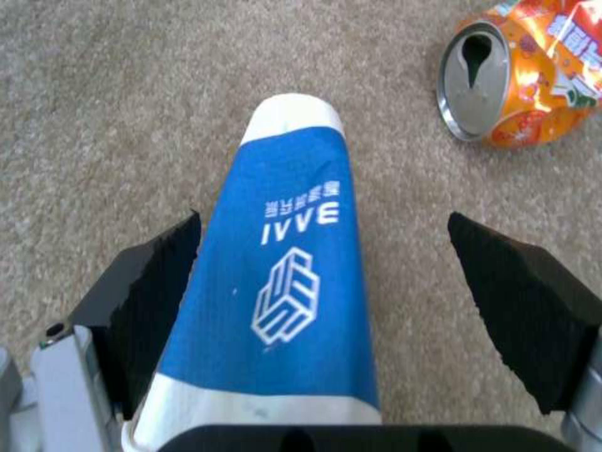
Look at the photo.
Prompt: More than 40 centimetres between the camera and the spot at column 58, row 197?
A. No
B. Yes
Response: A.

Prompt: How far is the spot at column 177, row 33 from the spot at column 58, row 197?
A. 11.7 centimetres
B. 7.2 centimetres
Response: A.

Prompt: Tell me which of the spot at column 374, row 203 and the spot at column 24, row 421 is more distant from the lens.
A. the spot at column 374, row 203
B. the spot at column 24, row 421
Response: A.

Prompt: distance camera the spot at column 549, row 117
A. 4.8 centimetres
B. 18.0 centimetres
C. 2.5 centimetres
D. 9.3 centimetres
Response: B.

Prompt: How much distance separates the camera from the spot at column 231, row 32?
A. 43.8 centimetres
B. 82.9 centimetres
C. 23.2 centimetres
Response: C.

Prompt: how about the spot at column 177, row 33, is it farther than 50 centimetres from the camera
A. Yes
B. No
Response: B.

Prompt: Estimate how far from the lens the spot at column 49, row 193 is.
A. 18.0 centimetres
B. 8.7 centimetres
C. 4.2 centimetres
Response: A.

